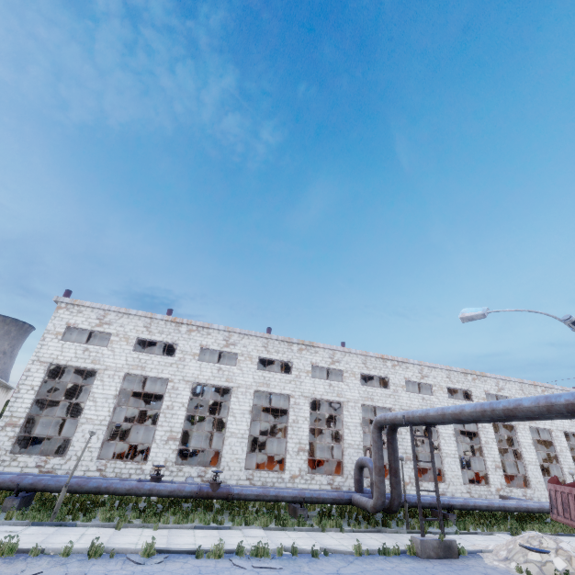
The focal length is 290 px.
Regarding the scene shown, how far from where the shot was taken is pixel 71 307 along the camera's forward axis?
67.8 ft

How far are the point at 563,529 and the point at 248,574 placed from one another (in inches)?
826

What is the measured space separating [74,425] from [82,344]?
13.7 m

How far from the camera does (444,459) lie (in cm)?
2416

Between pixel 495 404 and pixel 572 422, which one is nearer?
pixel 495 404

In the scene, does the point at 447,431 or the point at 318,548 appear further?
the point at 447,431

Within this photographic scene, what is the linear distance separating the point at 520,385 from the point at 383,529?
2475 centimetres

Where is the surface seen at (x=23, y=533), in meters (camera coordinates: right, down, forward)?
(-9.30, 8.71, 10.25)

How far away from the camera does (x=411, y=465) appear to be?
2315 centimetres

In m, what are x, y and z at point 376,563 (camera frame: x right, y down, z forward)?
(3.15, 9.89, 10.40)

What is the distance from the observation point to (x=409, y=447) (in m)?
23.7

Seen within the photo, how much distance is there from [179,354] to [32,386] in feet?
28.3

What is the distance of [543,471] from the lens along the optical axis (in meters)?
37.0

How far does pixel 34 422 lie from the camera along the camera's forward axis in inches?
795

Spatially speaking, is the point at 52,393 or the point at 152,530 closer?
the point at 152,530

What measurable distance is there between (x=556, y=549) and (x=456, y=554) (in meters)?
3.62

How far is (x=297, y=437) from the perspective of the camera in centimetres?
2144

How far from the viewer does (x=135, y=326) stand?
843 inches

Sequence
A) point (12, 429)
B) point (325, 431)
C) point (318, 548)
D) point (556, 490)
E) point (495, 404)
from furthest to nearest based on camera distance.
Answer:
1. point (325, 431)
2. point (12, 429)
3. point (556, 490)
4. point (318, 548)
5. point (495, 404)

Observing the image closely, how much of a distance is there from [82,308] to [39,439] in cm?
1031

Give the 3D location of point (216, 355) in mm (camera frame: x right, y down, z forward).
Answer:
(-7602, 7403, 31253)

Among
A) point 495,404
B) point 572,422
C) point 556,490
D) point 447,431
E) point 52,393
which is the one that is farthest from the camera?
point 572,422

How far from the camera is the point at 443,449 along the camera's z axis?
24.5m
